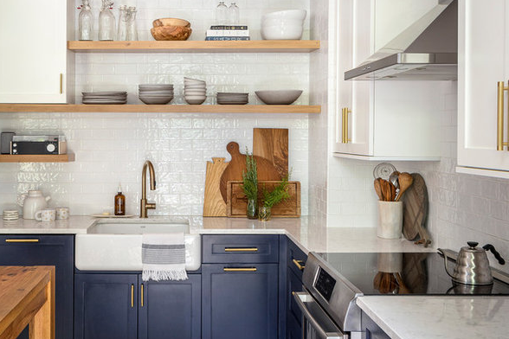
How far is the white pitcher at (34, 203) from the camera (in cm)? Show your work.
Edges: (33, 189), (33, 219)
Physical span ≈ 19.2 cm
Span in pixels = 219 - 189 = 30 px
Focal length ≈ 600 px
Distance = focal length * physical span / span in pixels = 600 * 19.2 / 30 = 384.0 cm
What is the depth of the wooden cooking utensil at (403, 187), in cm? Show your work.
Edges: (402, 172), (400, 200)
Physical span ≈ 15.7 cm
Span in pixels = sqrt((402 - 400)^2 + (200 - 172)^2) = 28 px
Distance = focal length * physical span / span in pixels = 600 * 15.7 / 28 = 336.4 cm
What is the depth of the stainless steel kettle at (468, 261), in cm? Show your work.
Edges: (444, 266), (505, 262)
Physical span ≈ 22.2 cm
Span in pixels = sqrt((505 - 444)^2 + (266 - 262)^2) = 61 px
Distance = focal length * physical span / span in pixels = 600 * 22.2 / 61 = 218.4 cm
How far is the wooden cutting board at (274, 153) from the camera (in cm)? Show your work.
Edges: (277, 128), (277, 179)
Physical span ≈ 35.0 cm
Span in pixels = 179 - 128 = 51 px
Distance = focal length * physical span / span in pixels = 600 * 35.0 / 51 = 411.8 cm
